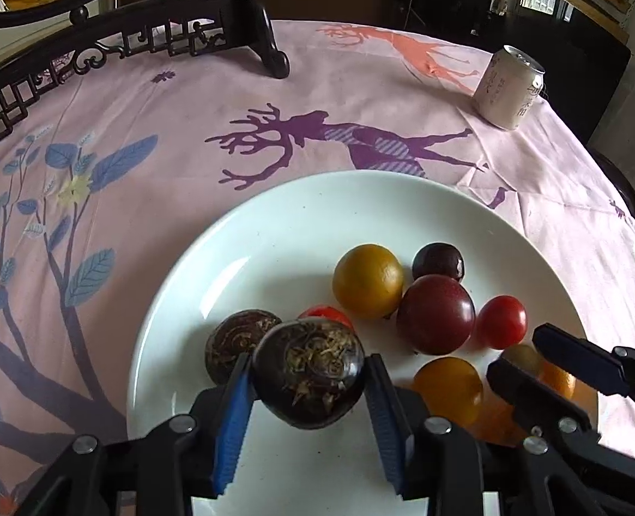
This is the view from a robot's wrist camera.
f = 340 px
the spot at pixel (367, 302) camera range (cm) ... 15.3
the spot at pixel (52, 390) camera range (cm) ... 13.2
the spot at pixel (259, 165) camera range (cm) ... 22.6
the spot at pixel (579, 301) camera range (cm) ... 20.7
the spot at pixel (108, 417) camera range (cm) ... 13.2
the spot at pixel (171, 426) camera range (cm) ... 7.1
